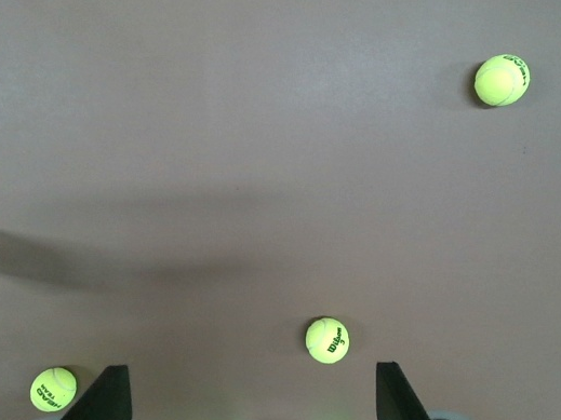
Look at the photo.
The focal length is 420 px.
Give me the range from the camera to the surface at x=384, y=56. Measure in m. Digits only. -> 0.602
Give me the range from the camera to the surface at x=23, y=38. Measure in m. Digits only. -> 0.610
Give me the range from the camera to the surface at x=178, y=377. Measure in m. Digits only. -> 0.718
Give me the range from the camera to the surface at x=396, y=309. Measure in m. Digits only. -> 0.681
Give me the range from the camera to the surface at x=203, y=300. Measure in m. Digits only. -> 0.687
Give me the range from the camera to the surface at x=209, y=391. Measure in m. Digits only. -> 0.722
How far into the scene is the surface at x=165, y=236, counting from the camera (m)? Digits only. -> 0.667
